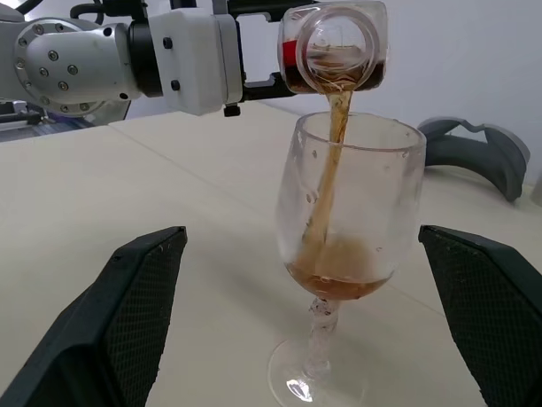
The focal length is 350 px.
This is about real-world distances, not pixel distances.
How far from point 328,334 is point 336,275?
7.2 cm

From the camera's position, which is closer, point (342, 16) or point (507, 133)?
point (342, 16)

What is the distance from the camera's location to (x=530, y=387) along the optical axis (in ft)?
0.202

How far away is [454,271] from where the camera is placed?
0.086m

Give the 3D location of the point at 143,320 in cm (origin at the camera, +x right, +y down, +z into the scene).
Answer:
(-2.6, 2.4, 7.0)

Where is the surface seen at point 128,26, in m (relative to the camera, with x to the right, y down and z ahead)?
(-0.084, -0.105, 0.205)

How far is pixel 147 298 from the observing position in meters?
0.072

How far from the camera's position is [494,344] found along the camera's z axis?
0.071 metres

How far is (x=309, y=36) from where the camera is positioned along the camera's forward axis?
0.491ft

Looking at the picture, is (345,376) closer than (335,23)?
No

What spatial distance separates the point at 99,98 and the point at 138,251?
18.0 cm

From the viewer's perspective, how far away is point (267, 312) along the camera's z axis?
0.940ft

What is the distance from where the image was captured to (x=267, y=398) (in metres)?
0.225

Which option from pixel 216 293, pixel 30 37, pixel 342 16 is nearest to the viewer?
pixel 342 16

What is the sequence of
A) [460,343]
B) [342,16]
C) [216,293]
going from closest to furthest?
1. [460,343]
2. [342,16]
3. [216,293]

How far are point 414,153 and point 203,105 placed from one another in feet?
0.361

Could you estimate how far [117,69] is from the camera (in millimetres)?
203

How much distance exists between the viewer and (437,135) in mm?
504

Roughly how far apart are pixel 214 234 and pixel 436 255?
30.7cm

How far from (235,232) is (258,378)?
0.578ft

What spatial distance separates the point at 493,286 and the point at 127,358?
0.241 feet

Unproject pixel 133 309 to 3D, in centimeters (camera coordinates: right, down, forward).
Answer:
(-2.6, 2.0, 6.6)
